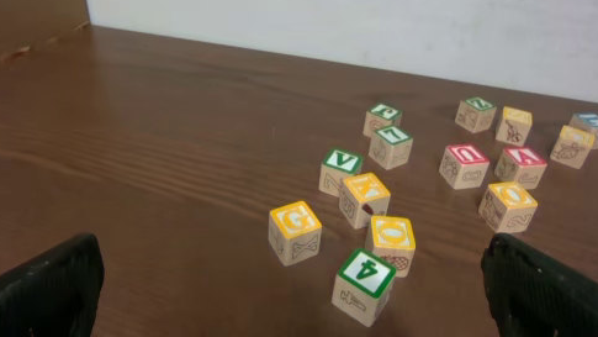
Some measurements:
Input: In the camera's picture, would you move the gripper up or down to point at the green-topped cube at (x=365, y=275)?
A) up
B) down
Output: B
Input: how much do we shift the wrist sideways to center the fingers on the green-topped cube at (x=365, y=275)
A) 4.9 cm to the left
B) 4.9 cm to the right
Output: B
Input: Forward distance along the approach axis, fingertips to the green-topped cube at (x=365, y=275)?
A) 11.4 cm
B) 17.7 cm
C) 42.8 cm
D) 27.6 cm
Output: A
